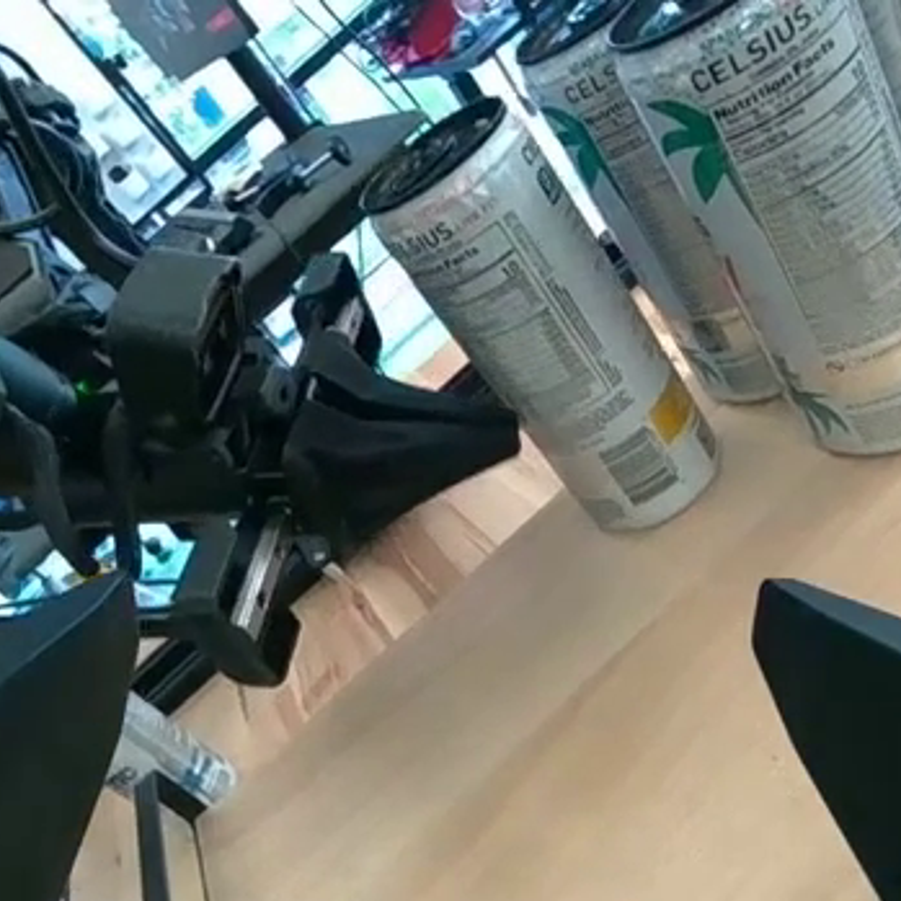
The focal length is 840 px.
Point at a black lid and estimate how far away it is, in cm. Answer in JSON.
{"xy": [455, 138], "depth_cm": 25.3}
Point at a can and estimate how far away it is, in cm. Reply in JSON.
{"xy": [465, 202], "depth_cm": 24.4}
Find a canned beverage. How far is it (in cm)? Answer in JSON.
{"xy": [564, 55], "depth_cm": 25.5}
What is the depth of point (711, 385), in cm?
33.3
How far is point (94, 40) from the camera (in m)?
3.02
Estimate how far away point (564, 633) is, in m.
0.31
